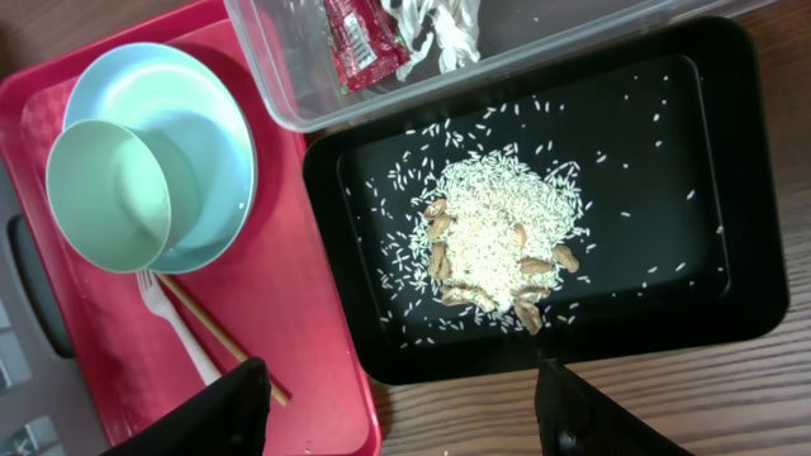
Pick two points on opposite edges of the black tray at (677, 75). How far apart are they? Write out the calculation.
Physical size ≈ 27.6 cm
Edges: (340, 295), (770, 164)
Apparent size = √((770 - 340)² + (295 - 164)²) = 450 px
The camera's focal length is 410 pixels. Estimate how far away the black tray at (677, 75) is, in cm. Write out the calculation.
Depth = focal length · physical size / apparent size = 410 · 27.6 / 450 = 25.1 cm
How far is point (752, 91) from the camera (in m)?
0.220
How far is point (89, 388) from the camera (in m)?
0.409
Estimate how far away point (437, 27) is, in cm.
26.2
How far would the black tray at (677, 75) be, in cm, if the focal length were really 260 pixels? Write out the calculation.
Depth = focal length · physical size / apparent size = 260 · 27.6 / 450 = 15.9 cm
